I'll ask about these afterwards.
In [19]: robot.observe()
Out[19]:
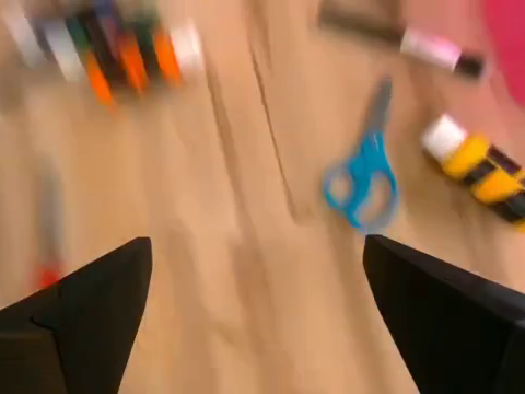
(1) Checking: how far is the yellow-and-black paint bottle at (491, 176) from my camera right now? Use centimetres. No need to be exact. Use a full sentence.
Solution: The yellow-and-black paint bottle at (491, 176) sits 26cm from the camera.
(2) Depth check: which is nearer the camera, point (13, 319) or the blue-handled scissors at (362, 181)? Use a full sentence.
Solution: Between point (13, 319) and the blue-handled scissors at (362, 181), the one that comes first in depth is point (13, 319).
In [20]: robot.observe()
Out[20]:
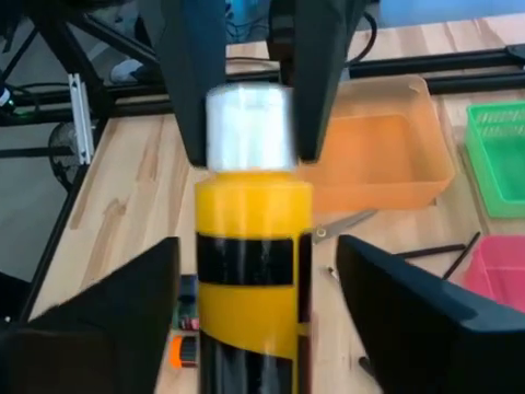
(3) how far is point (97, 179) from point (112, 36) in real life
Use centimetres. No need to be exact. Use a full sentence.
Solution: A straight line from point (112, 36) to point (97, 179) would be 23cm long.
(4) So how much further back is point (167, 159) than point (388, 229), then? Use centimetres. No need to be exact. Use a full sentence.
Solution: Relative to point (388, 229), point (167, 159) is further back by 11cm.
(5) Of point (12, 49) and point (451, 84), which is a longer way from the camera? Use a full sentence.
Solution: Seen from the camera, of point (12, 49) and point (451, 84) the further one is point (12, 49).
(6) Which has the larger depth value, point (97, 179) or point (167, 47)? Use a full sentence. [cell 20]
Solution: Comparing how far point (97, 179) and point (167, 47) are from the camera, the farther is point (97, 179).
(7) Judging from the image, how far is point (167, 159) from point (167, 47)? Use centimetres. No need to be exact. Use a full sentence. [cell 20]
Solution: A straight line from point (167, 159) to point (167, 47) would be 51cm long.
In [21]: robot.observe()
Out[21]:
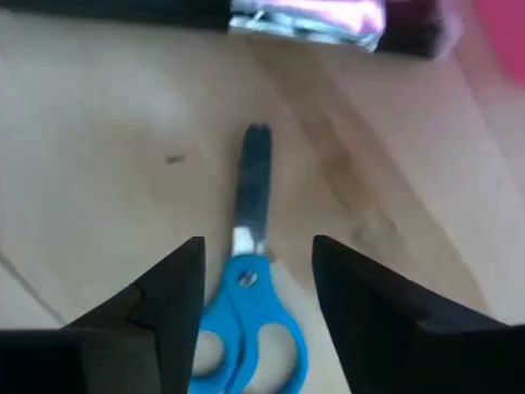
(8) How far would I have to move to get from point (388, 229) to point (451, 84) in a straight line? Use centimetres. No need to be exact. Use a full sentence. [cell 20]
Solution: A string stretched from point (388, 229) to point (451, 84) would measure 27cm.
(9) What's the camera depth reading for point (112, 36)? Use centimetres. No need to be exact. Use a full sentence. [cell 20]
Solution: Measured from the camera, point (112, 36) is 52cm away.
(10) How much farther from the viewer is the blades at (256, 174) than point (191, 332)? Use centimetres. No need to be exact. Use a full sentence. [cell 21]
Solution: The distance from the camera to the blades at (256, 174) exceeds that to point (191, 332) by 4cm.
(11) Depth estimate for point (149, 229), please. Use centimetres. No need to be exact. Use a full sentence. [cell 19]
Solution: From where the picture was taken, point (149, 229) is about 31cm away.
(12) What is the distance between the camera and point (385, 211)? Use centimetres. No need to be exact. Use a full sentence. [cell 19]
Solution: The distance between the lens and point (385, 211) is 29cm.
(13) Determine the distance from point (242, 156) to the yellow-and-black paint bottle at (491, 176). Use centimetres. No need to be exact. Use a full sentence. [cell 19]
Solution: The direct distance between point (242, 156) and the yellow-and-black paint bottle at (491, 176) works out to 18cm.
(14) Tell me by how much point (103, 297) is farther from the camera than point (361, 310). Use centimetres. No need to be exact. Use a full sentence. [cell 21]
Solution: The depth of point (103, 297) exceeds that of point (361, 310) by 6cm.
